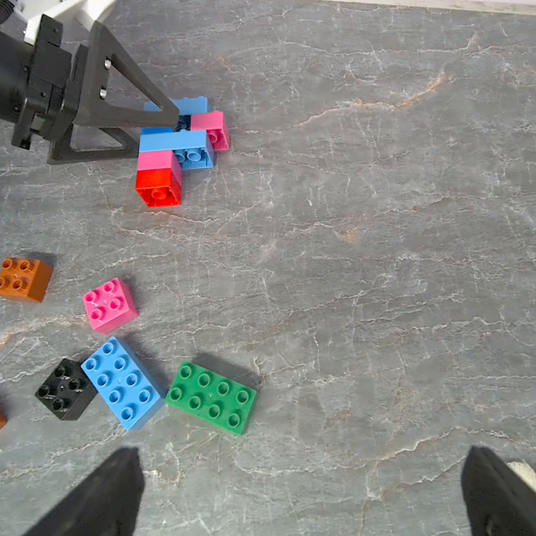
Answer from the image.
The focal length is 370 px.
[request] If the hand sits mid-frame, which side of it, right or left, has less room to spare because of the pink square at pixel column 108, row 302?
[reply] left
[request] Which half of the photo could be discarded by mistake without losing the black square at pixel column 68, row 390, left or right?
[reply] right
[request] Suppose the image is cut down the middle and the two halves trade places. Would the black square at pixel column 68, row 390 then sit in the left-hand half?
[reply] no
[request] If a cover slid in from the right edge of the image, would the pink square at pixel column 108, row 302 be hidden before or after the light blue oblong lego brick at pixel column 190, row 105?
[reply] after
